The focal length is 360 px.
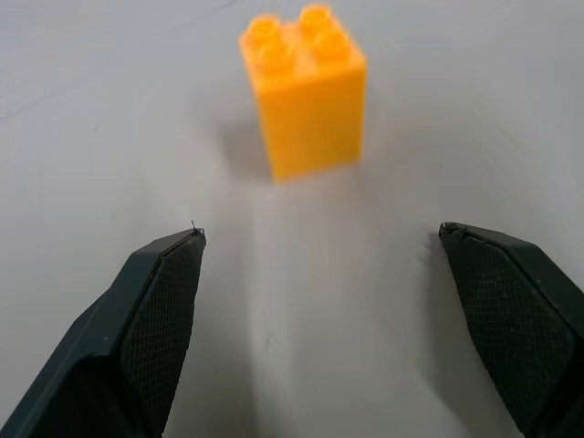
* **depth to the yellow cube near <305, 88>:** 9.8 cm.
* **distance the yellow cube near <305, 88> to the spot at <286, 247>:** 4.8 cm.
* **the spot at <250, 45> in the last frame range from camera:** 10.4 cm.
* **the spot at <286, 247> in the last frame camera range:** 11.3 cm.
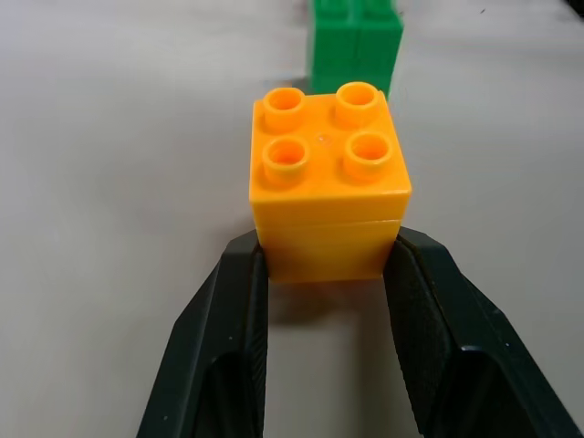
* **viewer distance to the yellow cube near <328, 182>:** 7.6 cm.
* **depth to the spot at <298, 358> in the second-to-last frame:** 9.1 cm.
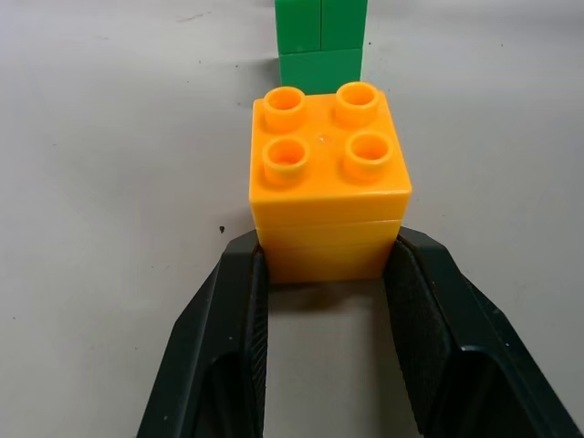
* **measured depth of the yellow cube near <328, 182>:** 7.5 cm.
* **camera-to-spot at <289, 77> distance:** 13.9 cm.
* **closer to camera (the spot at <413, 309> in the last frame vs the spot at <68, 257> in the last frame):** The spot at <413, 309> in the last frame.
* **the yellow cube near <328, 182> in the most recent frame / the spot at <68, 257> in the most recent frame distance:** 8.6 cm.
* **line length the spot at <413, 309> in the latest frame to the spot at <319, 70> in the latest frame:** 9.9 cm.
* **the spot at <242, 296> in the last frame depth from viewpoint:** 7.0 cm.
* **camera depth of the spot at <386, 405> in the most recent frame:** 7.9 cm.
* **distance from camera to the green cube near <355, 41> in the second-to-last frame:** 12.7 cm.
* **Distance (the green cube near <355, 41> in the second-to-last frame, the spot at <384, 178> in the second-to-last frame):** 7.6 cm.
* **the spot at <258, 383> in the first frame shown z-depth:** 8.8 cm.
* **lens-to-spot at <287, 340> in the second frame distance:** 9.0 cm.
